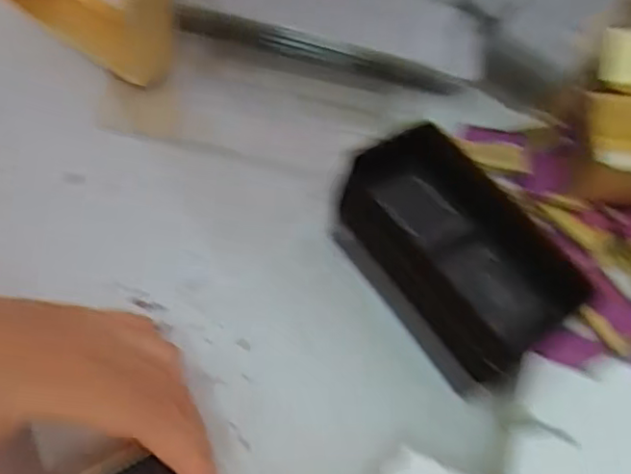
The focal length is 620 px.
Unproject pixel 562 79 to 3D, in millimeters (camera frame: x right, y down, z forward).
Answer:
(153, -97, 383)

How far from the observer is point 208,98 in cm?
36.1

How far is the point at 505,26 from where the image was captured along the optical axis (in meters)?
0.376

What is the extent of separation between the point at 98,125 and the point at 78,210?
0.182 feet

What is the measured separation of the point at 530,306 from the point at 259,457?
13.3 cm

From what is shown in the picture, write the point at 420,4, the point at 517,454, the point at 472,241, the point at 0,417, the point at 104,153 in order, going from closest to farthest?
the point at 0,417, the point at 517,454, the point at 472,241, the point at 104,153, the point at 420,4

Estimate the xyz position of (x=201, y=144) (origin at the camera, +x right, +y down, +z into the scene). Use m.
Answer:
(-0.062, -0.050, 0.336)

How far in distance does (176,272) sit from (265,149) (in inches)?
3.41

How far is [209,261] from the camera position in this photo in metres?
0.300

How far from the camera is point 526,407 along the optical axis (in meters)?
0.263

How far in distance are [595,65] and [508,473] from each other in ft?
0.808

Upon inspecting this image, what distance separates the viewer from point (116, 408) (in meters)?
0.202

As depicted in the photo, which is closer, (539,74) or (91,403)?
(91,403)

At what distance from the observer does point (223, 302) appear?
290 millimetres

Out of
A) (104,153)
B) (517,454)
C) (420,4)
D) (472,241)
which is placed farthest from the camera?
(420,4)

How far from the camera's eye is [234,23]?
364mm

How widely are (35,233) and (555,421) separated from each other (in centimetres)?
25.0

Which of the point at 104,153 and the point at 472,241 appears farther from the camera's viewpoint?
the point at 104,153

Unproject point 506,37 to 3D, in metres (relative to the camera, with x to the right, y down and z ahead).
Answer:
(0.117, -0.122, 0.378)

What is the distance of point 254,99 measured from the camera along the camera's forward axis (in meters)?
0.363

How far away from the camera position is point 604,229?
0.344m

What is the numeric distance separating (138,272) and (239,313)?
51 mm
